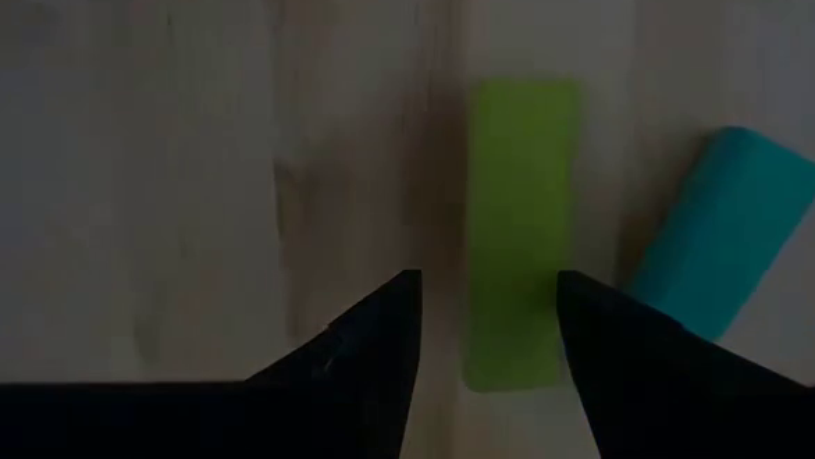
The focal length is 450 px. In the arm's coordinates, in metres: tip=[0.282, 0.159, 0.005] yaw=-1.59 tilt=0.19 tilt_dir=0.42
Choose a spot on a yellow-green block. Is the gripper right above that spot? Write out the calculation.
Yellow-green block: pixel (522, 230)
Spot straight below the gripper: (491, 288)
Error right in the picture ~ 0.007 m
Error up in the picture ~ 0.016 m
Picture right, in the arm's axes = (cos(yaw), sin(yaw)) = (cos(-1.59), sin(-1.59)) = (-0.019, -1.000)
Picture up, in the arm's axes = (-sin(yaw), cos(yaw)) = (1.000, -0.019)
Move = error right * picture right + error up * picture up = 0.007 * (-0.019, -1.000) + 0.016 * (1.000, -0.019) = (0.016, -0.007) m
Target = tip + move = (0.282, 0.159) + (0.016, -0.007) = (0.298, 0.152) m
Length of the move = sqrt(0.016**2 + (-0.007)**2) = 0.017 m
Lined up (within 0.02 m)? 0.017 < 0.02, so yes
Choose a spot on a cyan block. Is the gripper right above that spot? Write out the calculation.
Cyan block: pixel (723, 249)
Spot straight below the gripper: (491, 288)
Error right in the picture ~ 0.053 m
Error up in the picture ~ 0.011 m
Picture right, in the arm's axes = (cos(yaw), sin(yaw)) = (cos(-1.59), sin(-1.59)) = (-0.019, -1.000)
Picture up, in the arm's axes = (-sin(yaw), cos(yaw)) = (1.000, -0.019)
Move = error right * picture right + error up * picture up = 0.053 * (-0.019, -1.000) + 0.011 * (1.000, -0.019) = (0.010, -0.053) m
Target = tip + move = (0.282, 0.159) + (0.010, -0.053) = (0.292, 0.106) m
Length of the move = sqrt(0.010**2 + (-0.053)**2) = 0.054 m
Lined up (within 0.02 m)? 0.054 >= 0.02, so no
